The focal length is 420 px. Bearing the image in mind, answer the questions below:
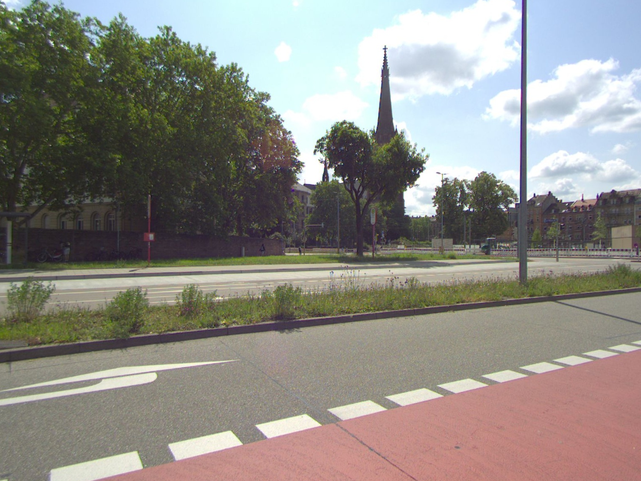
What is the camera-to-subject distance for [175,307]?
7.14 meters

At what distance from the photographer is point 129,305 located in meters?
5.96

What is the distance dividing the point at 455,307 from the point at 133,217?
156 ft

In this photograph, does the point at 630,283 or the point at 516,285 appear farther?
the point at 630,283

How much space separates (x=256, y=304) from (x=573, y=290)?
909 centimetres

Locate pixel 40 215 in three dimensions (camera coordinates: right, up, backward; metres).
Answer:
(-36.31, 3.17, -51.69)

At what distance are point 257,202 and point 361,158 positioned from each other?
13.6m

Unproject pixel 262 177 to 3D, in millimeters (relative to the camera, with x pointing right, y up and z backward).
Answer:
(-6032, 6225, -42638)

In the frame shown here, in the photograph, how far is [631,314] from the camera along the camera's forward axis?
353 inches

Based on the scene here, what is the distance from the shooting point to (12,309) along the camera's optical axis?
6.01 metres

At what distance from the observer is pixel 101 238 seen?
3144 cm

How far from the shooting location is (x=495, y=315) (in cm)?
838

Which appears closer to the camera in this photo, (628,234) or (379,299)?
(379,299)

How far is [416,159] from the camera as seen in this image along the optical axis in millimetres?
33713

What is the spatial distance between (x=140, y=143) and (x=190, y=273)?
1386 cm

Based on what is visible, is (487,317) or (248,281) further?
(248,281)

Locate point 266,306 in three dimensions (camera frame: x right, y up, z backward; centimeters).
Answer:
(-98, -112, -743)

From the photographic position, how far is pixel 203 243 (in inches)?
1644

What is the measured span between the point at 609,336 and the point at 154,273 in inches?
640

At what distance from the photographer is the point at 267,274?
18930 mm

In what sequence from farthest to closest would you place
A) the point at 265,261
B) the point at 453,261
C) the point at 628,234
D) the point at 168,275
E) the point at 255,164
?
the point at 628,234, the point at 255,164, the point at 453,261, the point at 265,261, the point at 168,275

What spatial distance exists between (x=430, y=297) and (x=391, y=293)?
0.83 m

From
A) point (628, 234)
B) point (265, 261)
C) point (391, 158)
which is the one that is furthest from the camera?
point (628, 234)
